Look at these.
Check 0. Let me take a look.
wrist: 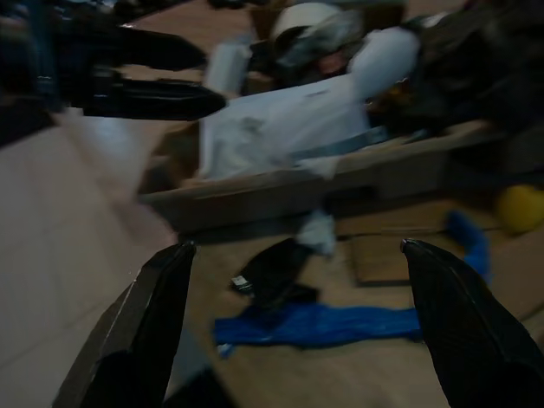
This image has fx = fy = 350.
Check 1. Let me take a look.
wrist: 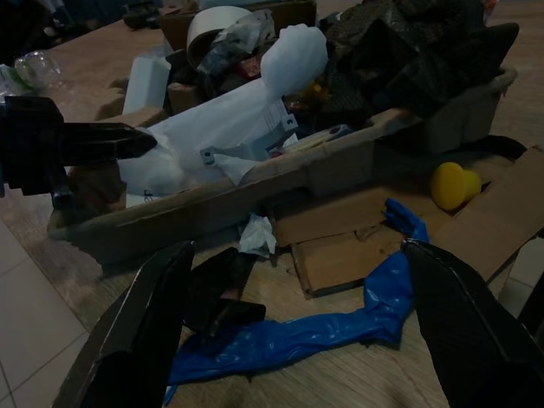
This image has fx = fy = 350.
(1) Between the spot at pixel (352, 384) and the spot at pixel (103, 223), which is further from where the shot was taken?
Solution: spot at pixel (103, 223)
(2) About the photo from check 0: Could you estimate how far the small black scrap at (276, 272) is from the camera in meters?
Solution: 0.214
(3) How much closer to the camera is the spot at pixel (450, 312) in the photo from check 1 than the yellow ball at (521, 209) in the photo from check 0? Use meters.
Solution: 0.136
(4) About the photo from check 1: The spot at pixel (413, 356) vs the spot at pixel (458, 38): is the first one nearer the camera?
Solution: Yep
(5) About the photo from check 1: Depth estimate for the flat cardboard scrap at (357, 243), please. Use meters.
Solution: 0.214
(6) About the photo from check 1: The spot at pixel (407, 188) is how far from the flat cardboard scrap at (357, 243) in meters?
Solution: 0.059
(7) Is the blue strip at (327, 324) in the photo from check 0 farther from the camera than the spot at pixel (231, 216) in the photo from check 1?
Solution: Nope
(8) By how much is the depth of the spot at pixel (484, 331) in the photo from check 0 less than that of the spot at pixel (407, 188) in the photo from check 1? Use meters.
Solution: 0.173
